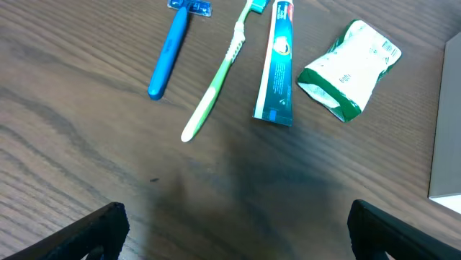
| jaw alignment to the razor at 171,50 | Left 0.051 metres and up 0.046 metres |
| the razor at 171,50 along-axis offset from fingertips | 0.137 metres |
